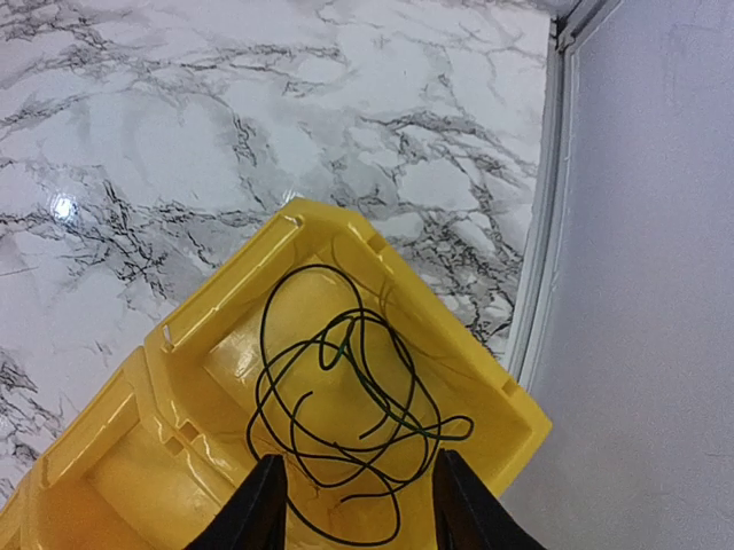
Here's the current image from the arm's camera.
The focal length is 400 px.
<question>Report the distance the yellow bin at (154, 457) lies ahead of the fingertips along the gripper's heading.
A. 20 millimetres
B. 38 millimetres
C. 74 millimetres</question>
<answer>C. 74 millimetres</answer>
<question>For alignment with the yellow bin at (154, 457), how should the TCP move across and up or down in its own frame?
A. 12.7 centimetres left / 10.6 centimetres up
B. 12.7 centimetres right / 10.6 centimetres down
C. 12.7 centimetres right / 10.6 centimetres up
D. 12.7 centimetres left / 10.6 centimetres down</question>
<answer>D. 12.7 centimetres left / 10.6 centimetres down</answer>
